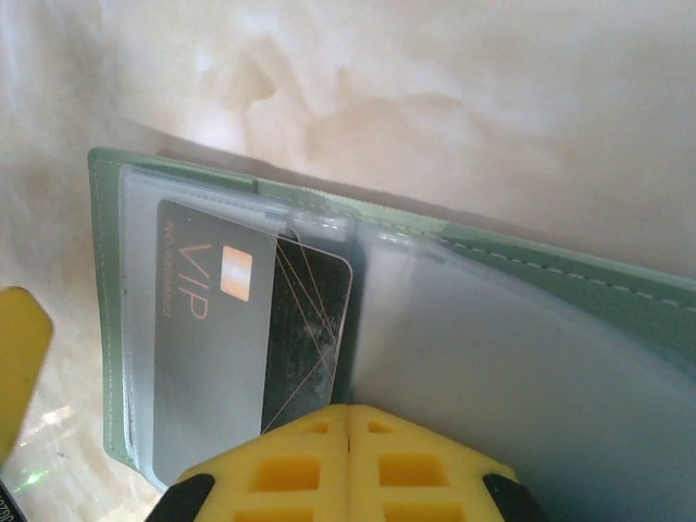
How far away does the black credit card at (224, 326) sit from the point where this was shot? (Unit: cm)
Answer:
10.3 cm
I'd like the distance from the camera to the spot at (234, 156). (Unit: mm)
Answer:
103 mm
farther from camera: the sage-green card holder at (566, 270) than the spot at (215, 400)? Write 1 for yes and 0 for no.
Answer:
0
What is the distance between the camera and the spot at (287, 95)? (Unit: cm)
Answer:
9.1 cm
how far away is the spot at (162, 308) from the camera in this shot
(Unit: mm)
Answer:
115 mm
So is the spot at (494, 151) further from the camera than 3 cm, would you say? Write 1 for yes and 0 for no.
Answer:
1
